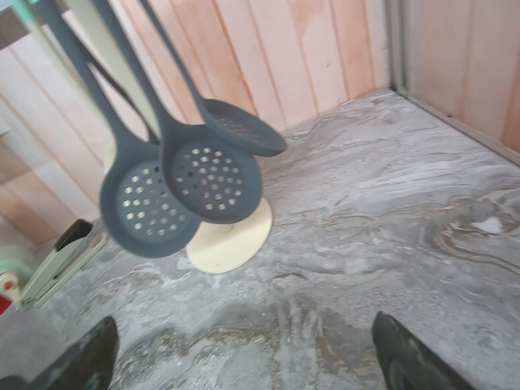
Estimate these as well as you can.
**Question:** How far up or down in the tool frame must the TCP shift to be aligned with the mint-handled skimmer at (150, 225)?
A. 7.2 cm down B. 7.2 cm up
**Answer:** A

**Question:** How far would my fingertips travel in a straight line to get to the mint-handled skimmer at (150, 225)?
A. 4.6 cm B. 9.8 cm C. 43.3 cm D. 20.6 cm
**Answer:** D

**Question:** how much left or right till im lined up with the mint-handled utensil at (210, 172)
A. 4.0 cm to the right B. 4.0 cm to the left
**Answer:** B

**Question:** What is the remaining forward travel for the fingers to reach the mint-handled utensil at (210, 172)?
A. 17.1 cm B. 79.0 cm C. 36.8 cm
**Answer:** A

